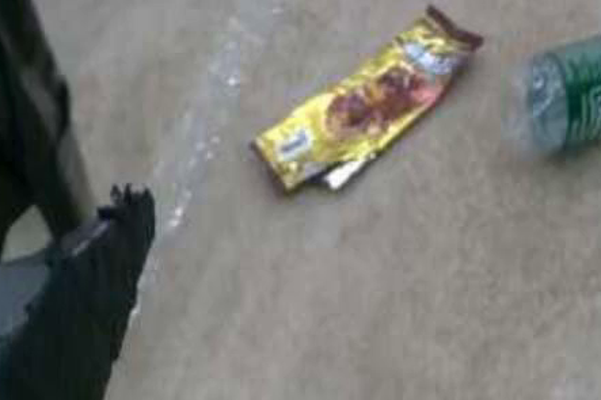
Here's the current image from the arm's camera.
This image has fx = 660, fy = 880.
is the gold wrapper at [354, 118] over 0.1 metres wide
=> Nope
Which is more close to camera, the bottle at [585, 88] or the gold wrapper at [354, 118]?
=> The bottle
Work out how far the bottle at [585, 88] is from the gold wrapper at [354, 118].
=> 191 millimetres
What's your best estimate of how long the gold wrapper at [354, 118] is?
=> 205 millimetres
